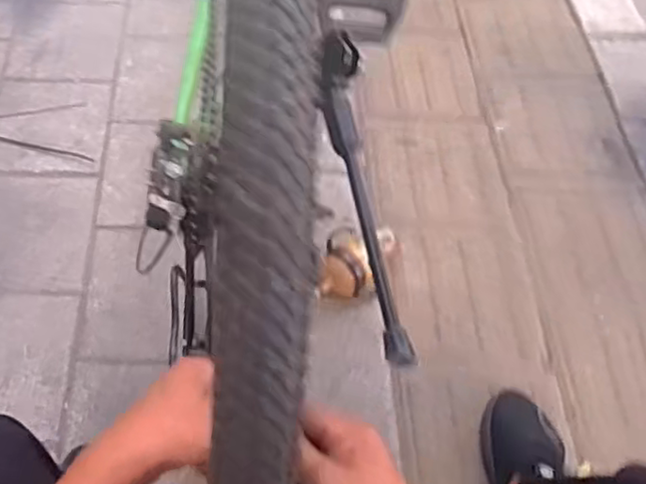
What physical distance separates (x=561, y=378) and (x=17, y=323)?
2.843 feet

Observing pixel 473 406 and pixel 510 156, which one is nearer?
pixel 473 406

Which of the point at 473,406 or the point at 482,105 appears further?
the point at 482,105

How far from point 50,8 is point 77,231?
23.99 inches

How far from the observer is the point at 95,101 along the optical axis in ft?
4.134

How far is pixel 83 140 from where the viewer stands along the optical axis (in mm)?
1199

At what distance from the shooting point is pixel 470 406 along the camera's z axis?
1.080m

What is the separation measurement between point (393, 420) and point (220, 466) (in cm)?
72.1

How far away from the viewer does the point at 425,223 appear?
1.230 metres

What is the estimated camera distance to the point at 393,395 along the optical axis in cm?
107.6

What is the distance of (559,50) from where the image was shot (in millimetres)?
1498

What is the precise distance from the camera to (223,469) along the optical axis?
34.1cm

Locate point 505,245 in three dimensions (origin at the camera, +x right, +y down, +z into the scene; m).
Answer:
(0.303, 0.000, 1.228)

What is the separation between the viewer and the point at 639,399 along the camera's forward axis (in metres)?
1.138

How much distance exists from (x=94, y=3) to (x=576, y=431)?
48.97 inches

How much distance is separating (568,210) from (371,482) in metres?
0.902

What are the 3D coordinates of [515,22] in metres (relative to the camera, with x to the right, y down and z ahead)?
(0.413, -0.493, 1.531)

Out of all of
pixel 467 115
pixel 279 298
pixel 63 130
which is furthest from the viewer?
pixel 467 115

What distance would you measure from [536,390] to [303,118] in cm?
90.7

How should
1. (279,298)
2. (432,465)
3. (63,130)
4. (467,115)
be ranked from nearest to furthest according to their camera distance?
(279,298) → (432,465) → (63,130) → (467,115)

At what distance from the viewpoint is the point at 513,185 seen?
128.9 cm

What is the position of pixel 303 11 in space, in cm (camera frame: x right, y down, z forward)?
(-1.1, -11.8, 32.8)
